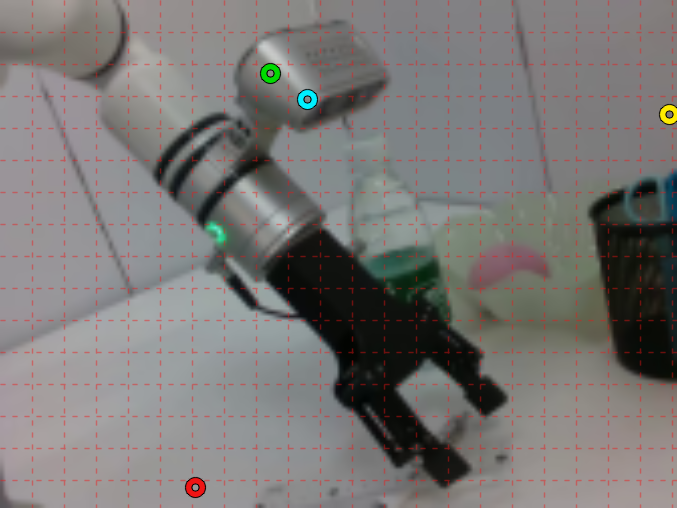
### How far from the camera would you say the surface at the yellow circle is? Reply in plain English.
Along the camera's viewing axis, the surface at the yellow circle is 57.3 cm out.

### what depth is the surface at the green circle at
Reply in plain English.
The z-distance from the camera to the surface at the green circle is 31.9 cm.

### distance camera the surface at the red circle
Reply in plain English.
The estimated depth of the surface at the red circle from the camera is 43.3 cm.

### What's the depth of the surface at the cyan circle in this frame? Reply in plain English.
Measured from the camera, the surface at the cyan circle is 31.6 cm away.

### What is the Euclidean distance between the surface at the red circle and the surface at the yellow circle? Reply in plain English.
The vector from the surface at the red circle to the surface at the yellow circle has a length of 49.1 cm.

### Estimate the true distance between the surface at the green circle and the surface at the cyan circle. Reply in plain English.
distance from the surface at the green circle to the surface at the cyan circle is roughly 2.2 cm

